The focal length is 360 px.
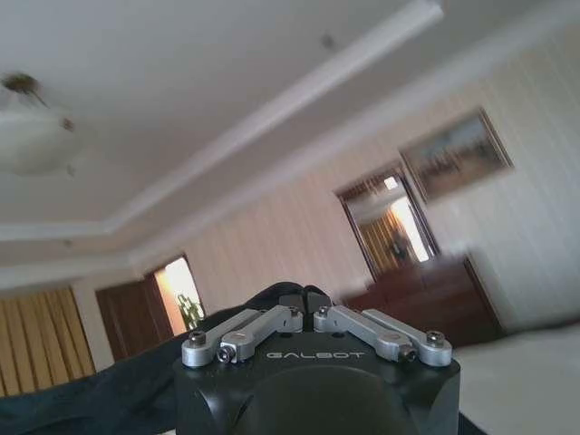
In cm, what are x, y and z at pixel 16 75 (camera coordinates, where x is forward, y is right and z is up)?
(175.5, -134.0, 71.6)

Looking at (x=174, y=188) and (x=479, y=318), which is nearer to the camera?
(x=479, y=318)

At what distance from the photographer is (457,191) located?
3.24 metres

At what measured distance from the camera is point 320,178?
12.723 feet

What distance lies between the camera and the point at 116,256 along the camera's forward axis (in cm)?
506.8

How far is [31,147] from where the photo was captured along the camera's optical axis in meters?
1.55

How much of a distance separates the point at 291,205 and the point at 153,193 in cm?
148.4

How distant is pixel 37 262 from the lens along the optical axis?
13.505 feet

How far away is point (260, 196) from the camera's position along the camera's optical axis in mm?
4238

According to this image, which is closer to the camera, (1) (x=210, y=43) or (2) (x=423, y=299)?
(1) (x=210, y=43)

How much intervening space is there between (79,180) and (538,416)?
10.643 ft

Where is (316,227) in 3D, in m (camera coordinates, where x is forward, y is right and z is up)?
(3.914, 0.339, -0.094)

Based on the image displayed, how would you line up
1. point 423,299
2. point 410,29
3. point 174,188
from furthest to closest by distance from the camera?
point 174,188 > point 423,299 > point 410,29

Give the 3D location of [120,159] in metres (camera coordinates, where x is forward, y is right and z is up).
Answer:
(2.865, -1.343, 0.489)

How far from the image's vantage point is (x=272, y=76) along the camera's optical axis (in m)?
2.59

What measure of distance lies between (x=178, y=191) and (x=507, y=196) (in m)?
3.09

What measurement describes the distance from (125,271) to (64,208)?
1983mm

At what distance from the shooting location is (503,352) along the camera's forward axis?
4.476 ft

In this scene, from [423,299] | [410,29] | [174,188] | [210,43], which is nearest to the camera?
[210,43]

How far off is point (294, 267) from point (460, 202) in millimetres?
1843

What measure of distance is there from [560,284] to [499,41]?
2.11 meters

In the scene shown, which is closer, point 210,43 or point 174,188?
point 210,43

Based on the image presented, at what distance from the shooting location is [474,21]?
8.774 feet
